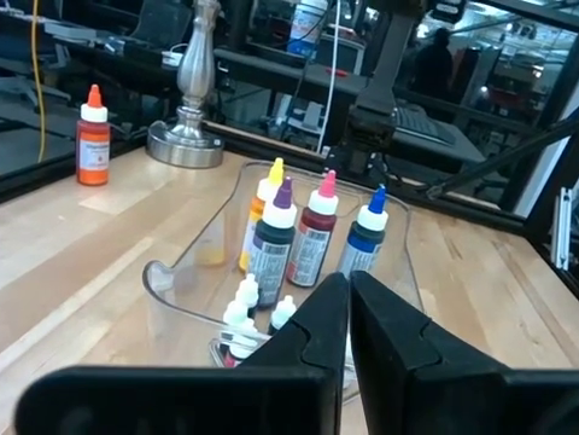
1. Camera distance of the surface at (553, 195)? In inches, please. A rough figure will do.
27 in
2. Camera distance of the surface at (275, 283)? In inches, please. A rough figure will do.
14 in
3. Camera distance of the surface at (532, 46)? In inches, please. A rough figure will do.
82 in
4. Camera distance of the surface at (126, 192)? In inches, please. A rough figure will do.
20 in
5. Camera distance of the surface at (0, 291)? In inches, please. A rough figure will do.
12 in
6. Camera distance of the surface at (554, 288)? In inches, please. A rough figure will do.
21 in
